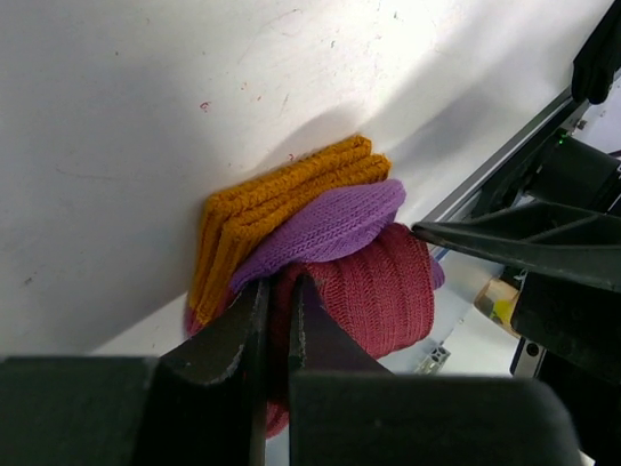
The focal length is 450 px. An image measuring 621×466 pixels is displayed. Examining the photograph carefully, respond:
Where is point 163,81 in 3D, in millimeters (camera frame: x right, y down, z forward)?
(-31, -32, 94)

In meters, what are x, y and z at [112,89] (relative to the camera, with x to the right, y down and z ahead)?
(-0.039, -0.028, 0.087)

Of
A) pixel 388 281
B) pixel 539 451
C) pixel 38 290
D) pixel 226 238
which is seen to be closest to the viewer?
pixel 539 451

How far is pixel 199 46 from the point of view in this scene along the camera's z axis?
9.6 cm

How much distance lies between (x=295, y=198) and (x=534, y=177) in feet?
1.091

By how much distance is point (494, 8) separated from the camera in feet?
0.633

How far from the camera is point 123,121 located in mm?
93

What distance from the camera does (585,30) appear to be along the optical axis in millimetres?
324

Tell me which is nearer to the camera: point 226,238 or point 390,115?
point 226,238

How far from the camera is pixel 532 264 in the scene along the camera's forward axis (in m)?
0.150

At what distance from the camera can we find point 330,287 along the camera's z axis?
151mm

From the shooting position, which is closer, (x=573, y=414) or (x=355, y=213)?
(x=355, y=213)

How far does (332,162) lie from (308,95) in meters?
0.028

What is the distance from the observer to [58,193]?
9.1cm

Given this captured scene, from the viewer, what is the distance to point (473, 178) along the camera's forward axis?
328 millimetres

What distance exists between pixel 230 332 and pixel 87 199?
43 millimetres

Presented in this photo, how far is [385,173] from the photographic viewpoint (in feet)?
0.557

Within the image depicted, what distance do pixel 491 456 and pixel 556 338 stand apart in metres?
0.189

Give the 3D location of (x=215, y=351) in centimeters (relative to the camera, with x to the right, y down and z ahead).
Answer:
(-1.7, 2.2, 8.2)

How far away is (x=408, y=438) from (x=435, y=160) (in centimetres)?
23.5

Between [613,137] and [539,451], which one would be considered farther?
[613,137]

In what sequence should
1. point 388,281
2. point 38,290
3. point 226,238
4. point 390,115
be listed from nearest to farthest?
point 38,290 < point 226,238 < point 388,281 < point 390,115
